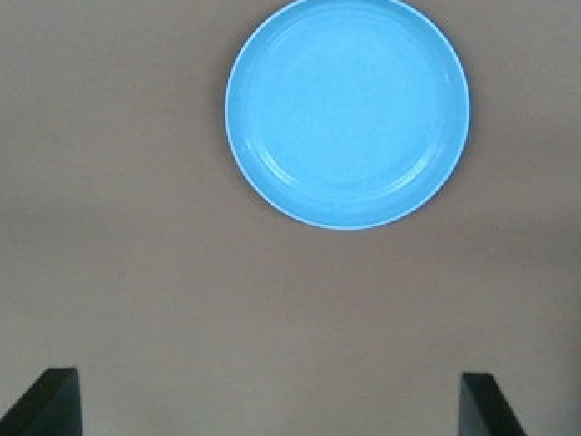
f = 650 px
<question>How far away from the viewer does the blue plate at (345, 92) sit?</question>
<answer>53.2cm</answer>
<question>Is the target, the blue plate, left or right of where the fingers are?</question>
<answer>right</answer>
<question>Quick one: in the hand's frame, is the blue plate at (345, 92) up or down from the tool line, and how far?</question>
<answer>6.7cm up</answer>
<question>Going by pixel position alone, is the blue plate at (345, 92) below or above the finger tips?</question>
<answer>above</answer>
